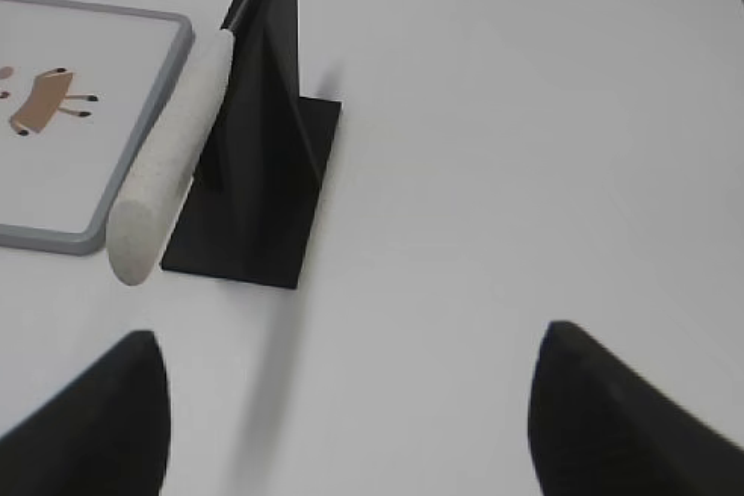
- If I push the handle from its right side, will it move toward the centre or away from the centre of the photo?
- away from the centre
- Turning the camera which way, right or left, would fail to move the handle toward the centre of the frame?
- right
